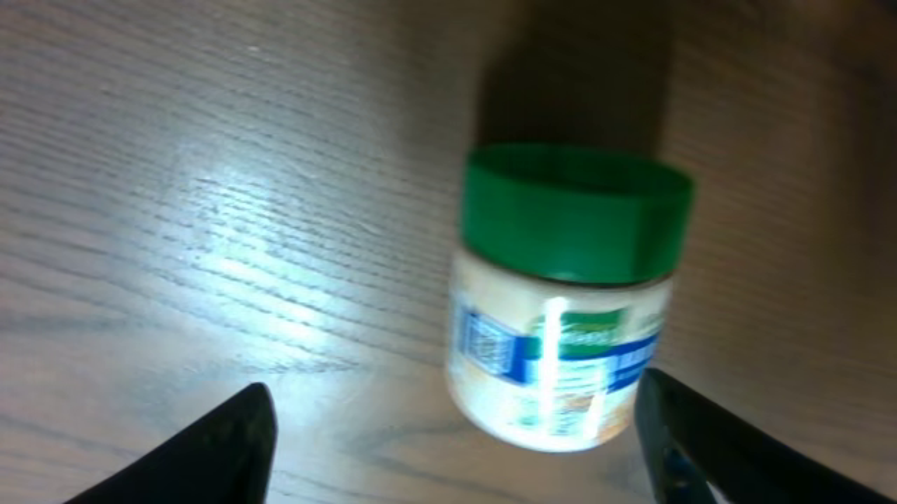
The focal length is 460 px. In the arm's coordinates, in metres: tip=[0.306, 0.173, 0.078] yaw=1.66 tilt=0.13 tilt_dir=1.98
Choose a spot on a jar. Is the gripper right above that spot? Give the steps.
Jar: pixel (568, 300)
Spot straight below the gripper: (416, 254)
Offset right in the picture ≈ 0.034 m
Offset up in the picture ≈ 0.013 m (measured in the arm's xy plane; from this camera angle, the point appears below the landing spot)
Picture right, in the arm's axes = (cos(yaw), sin(yaw)) = (cos(1.66), sin(1.66)) = (-0.089, 0.996)
Picture up, in the arm's axes = (-sin(yaw), cos(yaw)) = (-0.996, -0.089)
Move = offset right × picture right + offset up × picture up = 0.034 × (-0.089, 0.996) + 0.013 × (-0.996, -0.089) = (-0.016, 0.033) m
Goal = tip + move = (0.306, 0.173) + (-0.016, 0.033) = (0.290, 0.206) m
Distance to move = √((-0.016)² + 0.033²) = 0.037 m
Lined up (within 0.02 m)? 0.037 ≥ 0.02, so no
